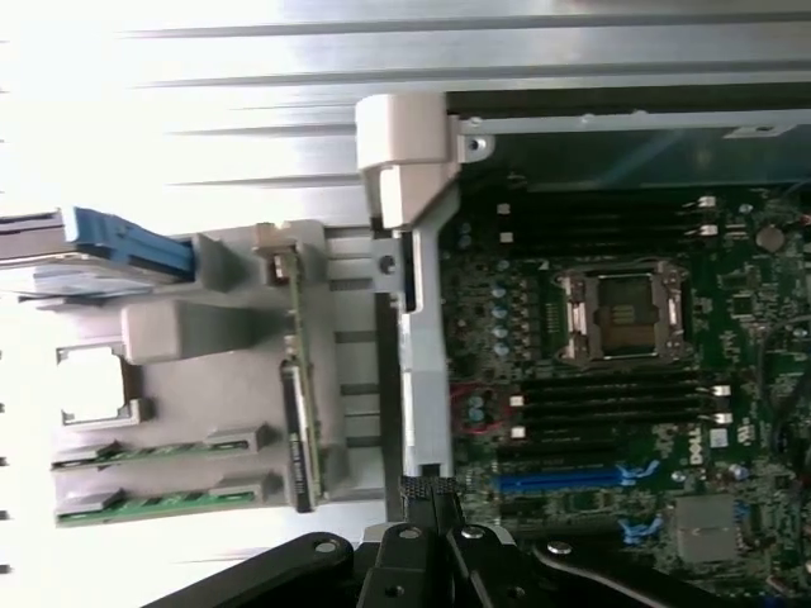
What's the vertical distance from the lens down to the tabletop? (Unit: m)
0.378 meters
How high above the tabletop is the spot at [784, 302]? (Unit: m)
0.016 meters
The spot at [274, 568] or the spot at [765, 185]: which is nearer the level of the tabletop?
The spot at [765, 185]
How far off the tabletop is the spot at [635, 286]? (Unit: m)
0.019 meters
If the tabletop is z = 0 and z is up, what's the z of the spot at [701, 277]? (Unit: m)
0.016 meters
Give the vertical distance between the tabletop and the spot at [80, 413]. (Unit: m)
0.019 meters
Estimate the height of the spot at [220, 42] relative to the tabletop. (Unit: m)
0.000 meters
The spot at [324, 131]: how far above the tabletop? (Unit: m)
0.000 meters
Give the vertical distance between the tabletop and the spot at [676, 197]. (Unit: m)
0.020 meters
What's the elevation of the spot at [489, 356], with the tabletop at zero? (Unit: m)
0.016 meters
